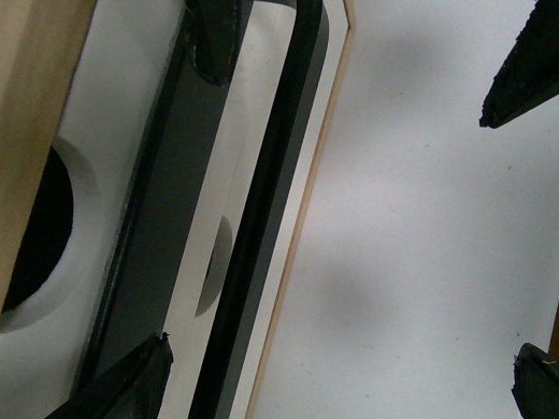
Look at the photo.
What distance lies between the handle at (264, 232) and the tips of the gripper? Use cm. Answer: 3.3
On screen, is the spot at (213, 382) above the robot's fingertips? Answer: no
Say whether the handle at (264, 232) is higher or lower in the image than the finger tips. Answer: higher
